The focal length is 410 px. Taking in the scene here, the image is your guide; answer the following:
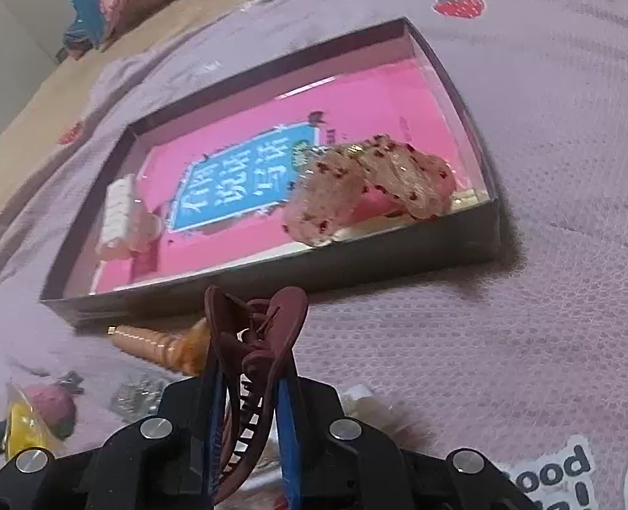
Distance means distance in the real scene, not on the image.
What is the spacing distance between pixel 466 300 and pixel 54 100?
4.115 ft

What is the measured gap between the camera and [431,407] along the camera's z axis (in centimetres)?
15.8

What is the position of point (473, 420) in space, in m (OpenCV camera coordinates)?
(0.068, 0.067, 0.148)

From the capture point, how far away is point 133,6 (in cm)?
107.0

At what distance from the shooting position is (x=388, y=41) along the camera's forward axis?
317 millimetres

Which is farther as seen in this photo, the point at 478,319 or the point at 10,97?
the point at 10,97

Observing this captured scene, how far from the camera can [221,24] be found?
564 millimetres

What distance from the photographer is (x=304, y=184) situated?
18.7cm

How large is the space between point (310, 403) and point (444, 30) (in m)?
0.364

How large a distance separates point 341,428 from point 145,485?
0.042m

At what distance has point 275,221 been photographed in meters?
0.261

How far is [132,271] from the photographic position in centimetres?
28.8

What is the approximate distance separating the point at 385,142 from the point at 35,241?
428mm

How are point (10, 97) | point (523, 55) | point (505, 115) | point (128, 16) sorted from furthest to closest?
point (10, 97), point (128, 16), point (523, 55), point (505, 115)

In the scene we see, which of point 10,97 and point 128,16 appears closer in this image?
point 128,16

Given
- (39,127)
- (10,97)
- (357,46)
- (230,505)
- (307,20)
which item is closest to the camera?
(230,505)

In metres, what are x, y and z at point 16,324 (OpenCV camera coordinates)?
(-0.287, 0.070, 0.313)

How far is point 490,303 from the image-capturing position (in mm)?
174

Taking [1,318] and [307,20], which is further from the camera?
[307,20]

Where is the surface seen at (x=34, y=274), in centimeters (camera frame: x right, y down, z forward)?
(-29.5, 2.2, 35.6)

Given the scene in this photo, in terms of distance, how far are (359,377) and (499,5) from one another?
1.238 feet

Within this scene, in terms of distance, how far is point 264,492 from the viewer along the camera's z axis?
0.154 metres

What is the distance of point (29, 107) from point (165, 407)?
1.575 m
